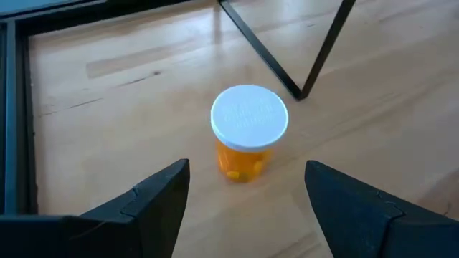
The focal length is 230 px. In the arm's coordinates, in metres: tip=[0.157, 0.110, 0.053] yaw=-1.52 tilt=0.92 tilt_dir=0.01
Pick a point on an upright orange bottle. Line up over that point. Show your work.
Upright orange bottle: pixel (248, 143)
Going straight down, the gripper lands at: (241, 208)
Error right in the image ≈ -0.001 m
Error up in the image ≈ 0.019 m
Image right, in the arm's axes = (cos(yaw), sin(yaw)) = (cos(-1.52), sin(-1.52)) = (0.051, -0.999)
Image up, in the arm's axes = (-sin(yaw), cos(yaw)) = (0.999, 0.051)
Move = error right × image right + error up × image up = -0.001 × (0.051, -0.999) + 0.019 × (0.999, 0.051) = (0.019, 0.002) m
New position = tip + move = (0.157, 0.110) + (0.019, 0.002) = (0.176, 0.112) m
Length of the move = √(0.019² + 0.002²) = 0.019 m
Lined up already (within 0.02 m)? 0.019 < 0.02, so yes
